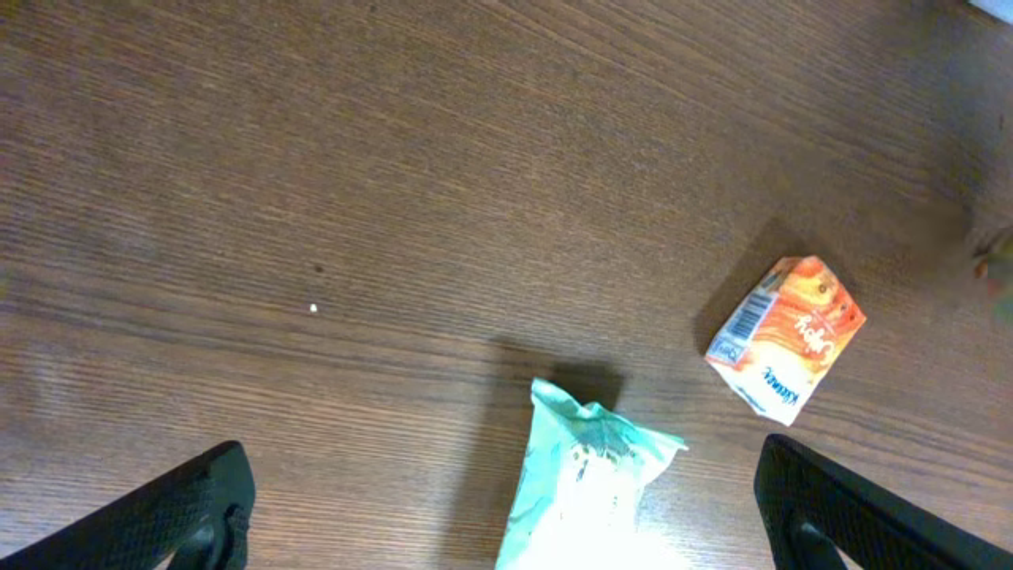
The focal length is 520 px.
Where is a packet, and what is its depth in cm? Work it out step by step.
Location: (793, 325)
Edges: (740, 395), (834, 276)
Span in the image = √((834 − 740)² + (395 − 276)²) = 152 px
Actual span ≈ 7.9 cm
Depth = focal length × actual span / span in the image = 520 × 7.9 / 152 = 27.0 cm
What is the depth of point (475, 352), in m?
0.238
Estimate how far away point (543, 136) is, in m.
0.233
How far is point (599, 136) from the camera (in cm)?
24.1
